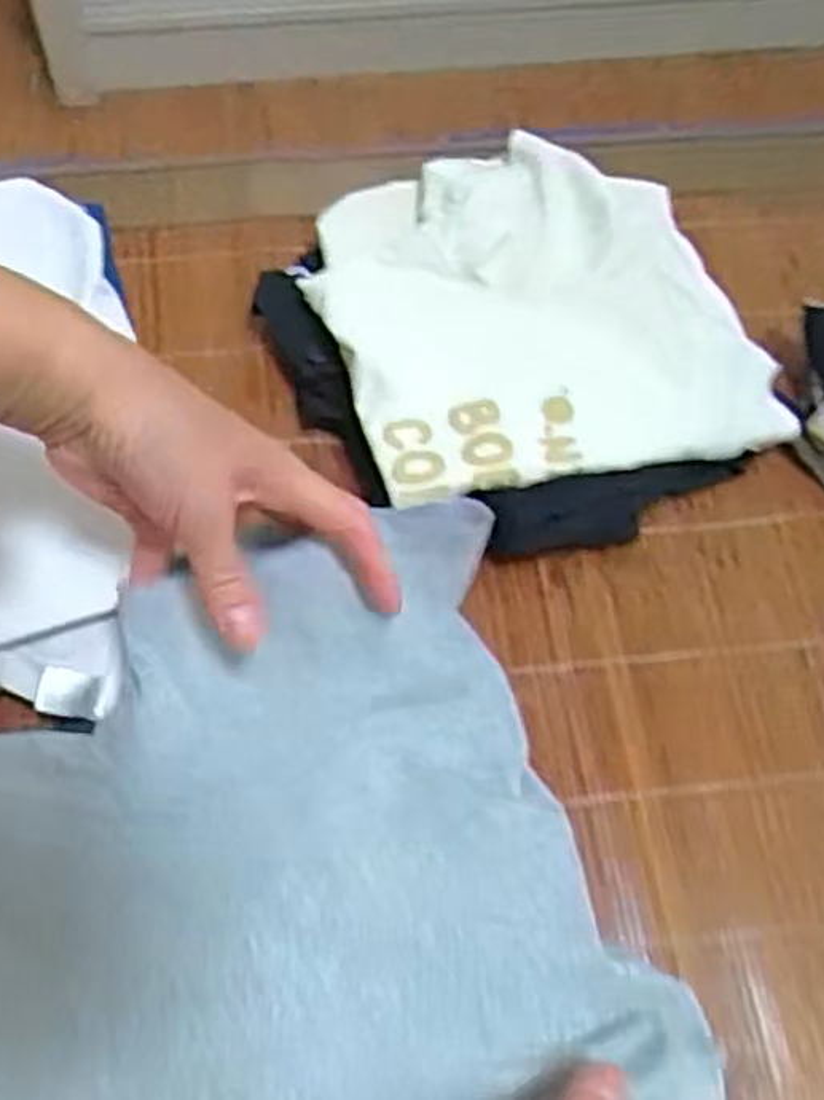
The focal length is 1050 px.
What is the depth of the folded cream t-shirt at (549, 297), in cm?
58.3
